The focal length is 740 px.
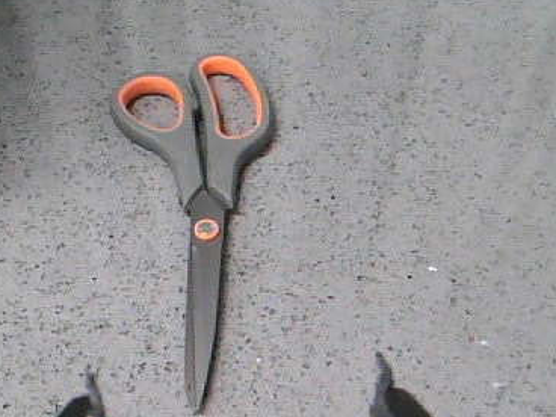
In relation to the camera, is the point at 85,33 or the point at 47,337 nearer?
the point at 47,337

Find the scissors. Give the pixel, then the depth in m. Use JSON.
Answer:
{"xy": [198, 185], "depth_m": 0.328}

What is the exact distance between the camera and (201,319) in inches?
11.27

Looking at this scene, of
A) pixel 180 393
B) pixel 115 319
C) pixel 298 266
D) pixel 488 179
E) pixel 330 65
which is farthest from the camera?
pixel 330 65

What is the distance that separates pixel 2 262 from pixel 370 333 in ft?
0.511

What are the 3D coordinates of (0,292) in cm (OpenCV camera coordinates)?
(-11.3, 3.4, 29.6)

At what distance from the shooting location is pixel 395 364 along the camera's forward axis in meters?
0.283

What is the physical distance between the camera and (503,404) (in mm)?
274

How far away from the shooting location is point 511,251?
32.3 centimetres

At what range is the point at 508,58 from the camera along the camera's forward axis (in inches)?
16.31

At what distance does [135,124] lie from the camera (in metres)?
0.351

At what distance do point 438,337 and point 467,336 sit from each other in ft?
0.037

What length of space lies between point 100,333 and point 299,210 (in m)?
0.105

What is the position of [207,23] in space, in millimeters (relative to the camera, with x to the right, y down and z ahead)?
(-40, -105, 426)

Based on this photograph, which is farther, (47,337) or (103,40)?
(103,40)

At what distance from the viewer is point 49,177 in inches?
13.39

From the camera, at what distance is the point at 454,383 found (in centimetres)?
27.9

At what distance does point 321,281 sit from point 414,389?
5.8 centimetres
